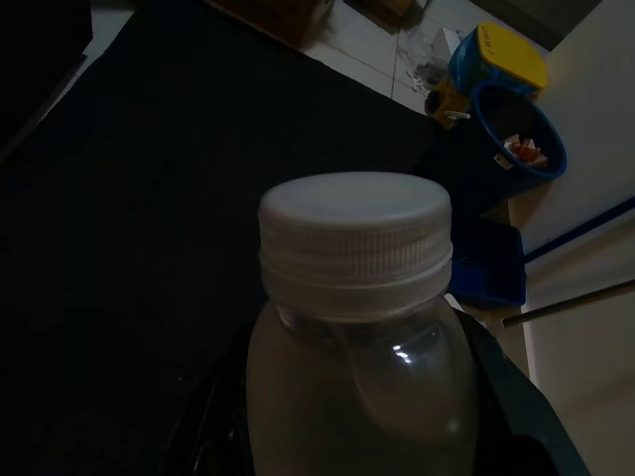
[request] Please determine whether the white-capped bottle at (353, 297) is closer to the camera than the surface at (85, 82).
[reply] Yes
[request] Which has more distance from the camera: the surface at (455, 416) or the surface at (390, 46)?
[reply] The surface at (390, 46)
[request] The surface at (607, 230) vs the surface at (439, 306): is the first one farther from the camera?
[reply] Yes
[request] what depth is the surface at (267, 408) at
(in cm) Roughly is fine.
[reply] Approx. 7 centimetres
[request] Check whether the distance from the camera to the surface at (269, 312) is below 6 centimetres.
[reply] No
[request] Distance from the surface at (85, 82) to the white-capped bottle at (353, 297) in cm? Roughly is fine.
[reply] Approx. 53 centimetres
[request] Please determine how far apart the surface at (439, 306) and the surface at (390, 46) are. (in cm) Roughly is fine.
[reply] Approx. 89 centimetres
